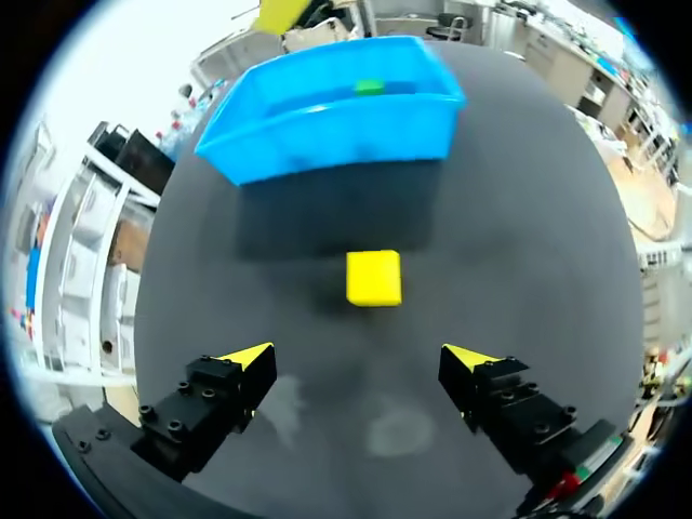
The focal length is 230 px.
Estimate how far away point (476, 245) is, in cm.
16.0
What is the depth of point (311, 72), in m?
0.213
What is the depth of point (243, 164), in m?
0.182
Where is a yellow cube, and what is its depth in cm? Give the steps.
Location: (374, 276)
Endpoints: (346, 278), (401, 278)
Apparent size = 401 − 346 = 55 px
True size ≈ 3.3 cm
Distance = focal length × true size / apparent size = 230 × 3.3 / 55 = 13.8 cm
